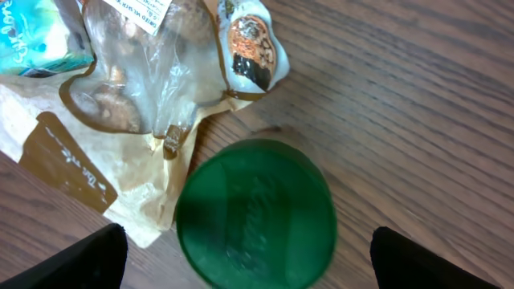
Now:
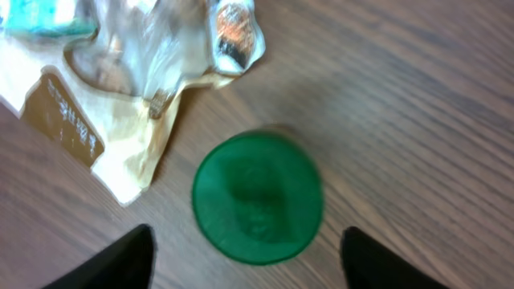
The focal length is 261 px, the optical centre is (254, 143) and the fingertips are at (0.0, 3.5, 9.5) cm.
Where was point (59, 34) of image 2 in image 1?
[52, 73]
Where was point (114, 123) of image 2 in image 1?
[124, 167]
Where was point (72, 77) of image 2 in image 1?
[72, 121]
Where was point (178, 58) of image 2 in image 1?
[190, 85]
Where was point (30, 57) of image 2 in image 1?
[23, 104]
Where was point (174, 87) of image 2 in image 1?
[189, 121]
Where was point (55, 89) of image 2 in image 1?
[55, 137]
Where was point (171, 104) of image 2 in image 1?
[187, 140]
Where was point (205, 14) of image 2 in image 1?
[215, 32]
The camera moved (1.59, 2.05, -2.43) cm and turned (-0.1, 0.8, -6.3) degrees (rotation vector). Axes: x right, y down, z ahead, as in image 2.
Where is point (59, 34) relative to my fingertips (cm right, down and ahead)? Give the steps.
Same point in image 1: (52, 73)
Lens distortion: small
Corrected for the turn = (52, 73) rotated by (0.1, -0.8, 6.3) degrees = (55, 50)
Shift in y = 50 − 34 = 16 px
Pixels from centre = 50 − 143 = -93 px
Depth = (focal length × move down − pixels from centre × move ahead) ÷ shift = (261 × 2.05 − (-93) × (-2.43)) ÷ 16 = (535.05 − 225.99) ÷ 16 = 309.06 ÷ 16 = 19.3 cm
Right of the camera ≈ -14.6 cm
Down from the camera ≈ -8.2 cm
From the fingertips = (right, down, depth) − fingertips = (-14.6, -8.2, 19.3) − (0.0, 3.5, 9.5) = (-14.6, -11.7, 9.8) cm
Is that point where the fingertips would close? no
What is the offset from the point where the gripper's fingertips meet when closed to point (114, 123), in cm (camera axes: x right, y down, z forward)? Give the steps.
Same point in image 1: (124, 167)
Lens distortion: small
Corrected for the turn = (124, 167) rotated by (0.1, -0.8, 6.3) degrees = (118, 152)
Shift in y = 152 − 123 = 29 px
Pixels from centre = 152 − 143 = 9 px
Depth = (focal length × move down − pixels from centre × move ahead) ÷ shift = (261 × 2.05 − 9 × (-2.43)) ÷ 29 = (535.05 − (-21.87)) ÷ 29 = 556.92 ÷ 29 = 19.2 cm
Right of the camera = (x − centre x) × depth ÷ focal length = (114 − 254) × 19.2 ÷ 261 = -10.3 cm
Down from the camera = (y − centre y) × depth ÷ focal length = (123 − 143) × 19.2 ÷ 261 = -1.5 cm
From the fingertips = (right, down, depth) − fingertips = (-10.3, -1.5, 19.2) − (0.0, 3.5, 9.5) = (-10.3, -5.0, 9.7) cm
Is that point where the fingertips would close? no
